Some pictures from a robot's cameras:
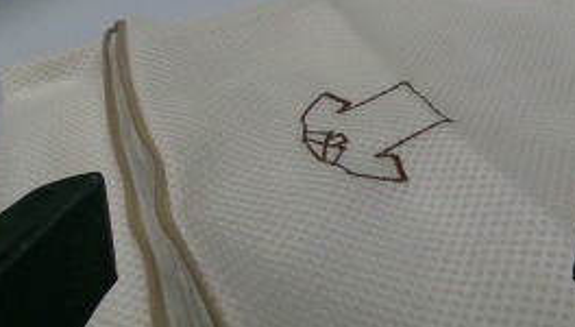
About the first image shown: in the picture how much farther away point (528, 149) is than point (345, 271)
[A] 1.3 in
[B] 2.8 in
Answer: A
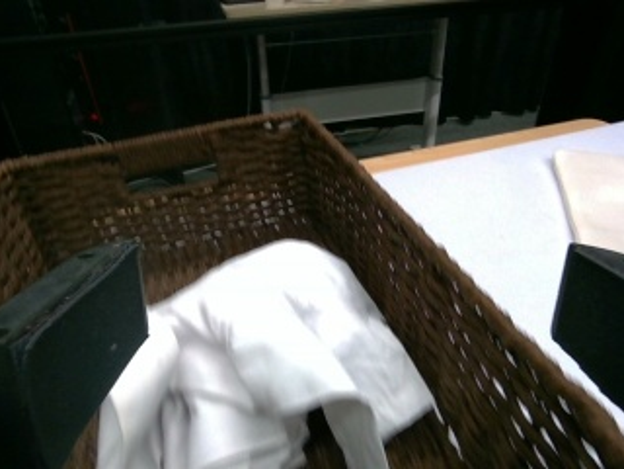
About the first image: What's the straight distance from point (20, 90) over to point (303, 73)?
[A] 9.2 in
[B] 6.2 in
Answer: B
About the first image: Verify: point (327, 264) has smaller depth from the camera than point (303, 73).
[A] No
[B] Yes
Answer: B
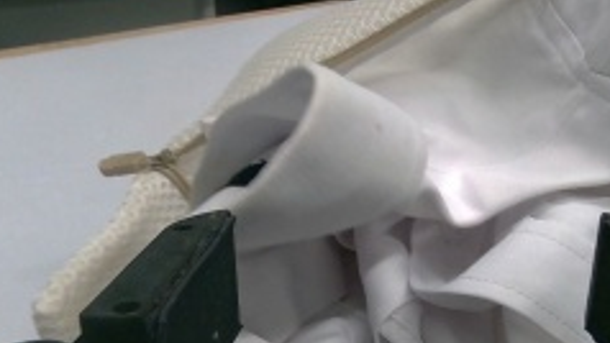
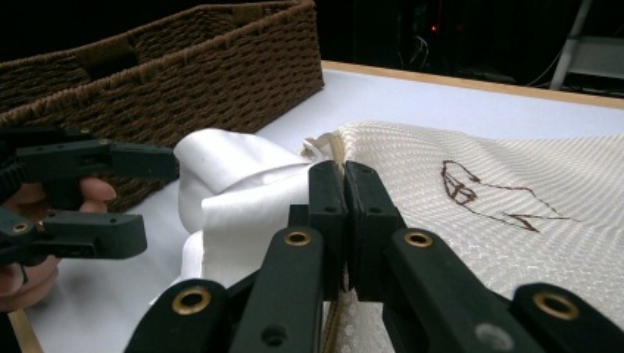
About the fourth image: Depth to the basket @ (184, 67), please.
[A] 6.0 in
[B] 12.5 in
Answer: B
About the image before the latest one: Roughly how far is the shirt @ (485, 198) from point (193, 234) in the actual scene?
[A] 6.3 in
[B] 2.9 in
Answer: B
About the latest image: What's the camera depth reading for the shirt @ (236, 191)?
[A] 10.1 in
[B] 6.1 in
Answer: B
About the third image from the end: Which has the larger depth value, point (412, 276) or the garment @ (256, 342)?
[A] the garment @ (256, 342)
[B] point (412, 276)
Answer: B
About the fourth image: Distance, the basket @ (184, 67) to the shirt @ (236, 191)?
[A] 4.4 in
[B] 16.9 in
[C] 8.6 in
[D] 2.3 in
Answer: C
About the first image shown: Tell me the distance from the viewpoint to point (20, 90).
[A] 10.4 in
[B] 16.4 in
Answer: A
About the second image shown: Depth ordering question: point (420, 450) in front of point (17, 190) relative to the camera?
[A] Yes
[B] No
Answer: A
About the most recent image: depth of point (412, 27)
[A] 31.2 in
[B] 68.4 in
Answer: B
